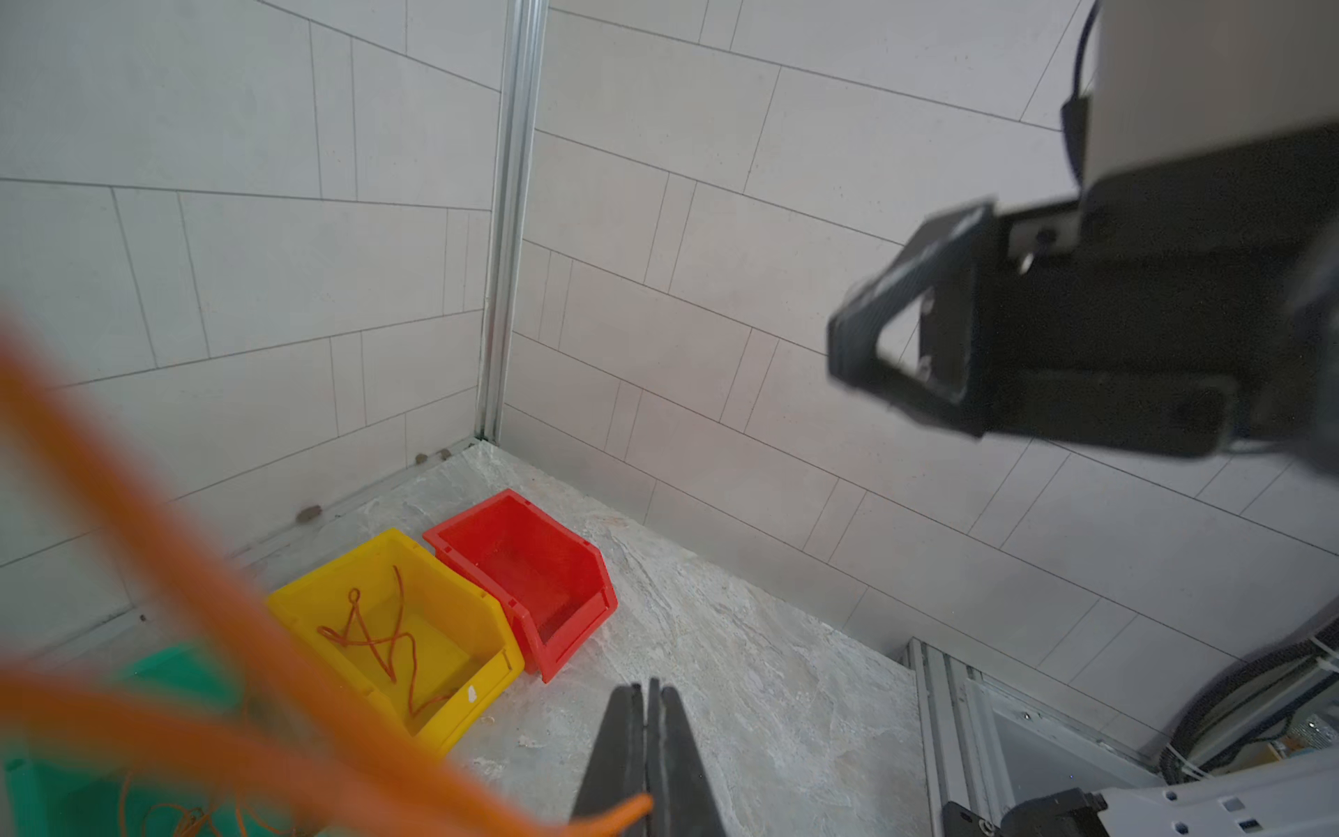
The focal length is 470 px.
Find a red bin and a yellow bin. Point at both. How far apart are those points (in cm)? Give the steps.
Red bin: pixel (504, 545), depth ≈ 55.3 cm
Yellow bin: pixel (457, 637), depth ≈ 44.7 cm
Difference across the image ≈ 6.1 cm
Depth difference = 55.3 - 44.7 = 10.6 cm
Total distance = √(difference across the image² + depth difference²) = √(6.1² + 10.6²) = 12.2 cm
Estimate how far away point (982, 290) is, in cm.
15.3
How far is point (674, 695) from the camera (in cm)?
9.1
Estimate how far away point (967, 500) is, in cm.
55.2
